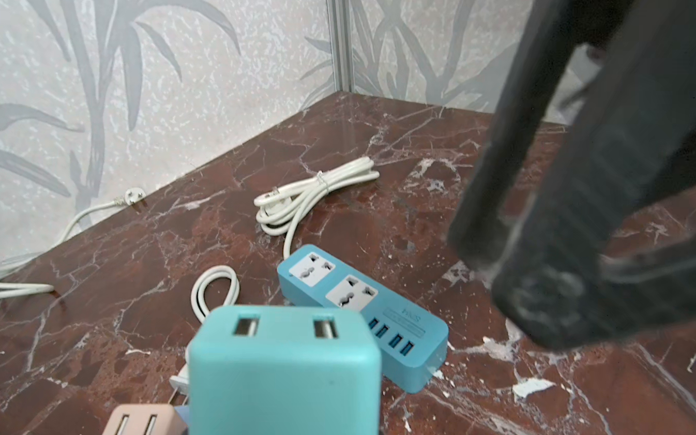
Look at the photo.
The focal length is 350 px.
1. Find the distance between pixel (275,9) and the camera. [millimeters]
679mm.
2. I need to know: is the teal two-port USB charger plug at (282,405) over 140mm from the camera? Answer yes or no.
No.
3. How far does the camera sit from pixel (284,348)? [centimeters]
6.7cm.
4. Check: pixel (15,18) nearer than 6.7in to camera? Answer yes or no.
No.
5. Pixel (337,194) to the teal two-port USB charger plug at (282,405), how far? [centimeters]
42.3cm.
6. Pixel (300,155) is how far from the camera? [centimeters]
58.9cm.
